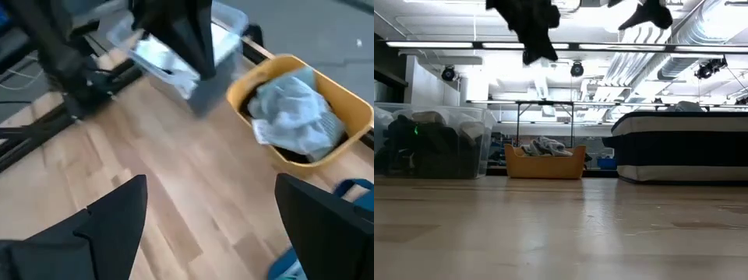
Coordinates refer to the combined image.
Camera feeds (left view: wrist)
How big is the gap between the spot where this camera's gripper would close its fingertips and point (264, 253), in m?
0.324

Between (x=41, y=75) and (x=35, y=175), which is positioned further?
(x=41, y=75)

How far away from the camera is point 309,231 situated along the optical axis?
81 millimetres

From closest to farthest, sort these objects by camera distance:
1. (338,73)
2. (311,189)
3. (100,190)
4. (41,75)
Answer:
1. (311,189)
2. (100,190)
3. (41,75)
4. (338,73)

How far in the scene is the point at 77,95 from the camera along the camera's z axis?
61.8 cm

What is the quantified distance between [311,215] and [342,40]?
1.872m

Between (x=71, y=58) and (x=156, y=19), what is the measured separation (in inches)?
16.44

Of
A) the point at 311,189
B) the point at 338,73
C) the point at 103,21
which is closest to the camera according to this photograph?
the point at 311,189

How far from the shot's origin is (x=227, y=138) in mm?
497

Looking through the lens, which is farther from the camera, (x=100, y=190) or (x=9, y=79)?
(x=9, y=79)

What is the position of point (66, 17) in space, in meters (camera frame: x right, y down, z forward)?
(-0.078, -0.079, 0.163)

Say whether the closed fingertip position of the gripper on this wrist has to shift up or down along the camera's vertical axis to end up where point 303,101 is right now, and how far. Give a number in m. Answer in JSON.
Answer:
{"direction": "up", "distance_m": 0.077}

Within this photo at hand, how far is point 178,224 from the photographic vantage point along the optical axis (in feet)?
1.436

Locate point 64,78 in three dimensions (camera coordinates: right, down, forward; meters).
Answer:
(-0.270, -0.136, 0.557)

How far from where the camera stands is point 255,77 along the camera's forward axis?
46.5cm

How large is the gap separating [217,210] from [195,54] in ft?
0.962

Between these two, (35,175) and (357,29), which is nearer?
(35,175)

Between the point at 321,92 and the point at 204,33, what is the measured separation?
0.989 feet

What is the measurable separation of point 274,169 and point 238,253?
15.2 centimetres

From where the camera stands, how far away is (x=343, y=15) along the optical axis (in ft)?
5.469

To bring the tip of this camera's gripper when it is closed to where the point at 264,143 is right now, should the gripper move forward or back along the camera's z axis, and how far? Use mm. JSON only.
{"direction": "forward", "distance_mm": 301}

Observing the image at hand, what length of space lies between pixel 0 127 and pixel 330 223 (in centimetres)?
71.0

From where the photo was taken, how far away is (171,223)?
1.456 ft

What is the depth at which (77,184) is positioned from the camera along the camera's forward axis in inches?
21.68

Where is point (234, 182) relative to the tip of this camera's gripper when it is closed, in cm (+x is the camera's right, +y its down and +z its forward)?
(7.3, 5.7, 33.6)

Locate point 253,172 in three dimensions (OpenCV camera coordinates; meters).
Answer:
(0.118, 0.059, 0.445)

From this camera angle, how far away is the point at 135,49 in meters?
0.501
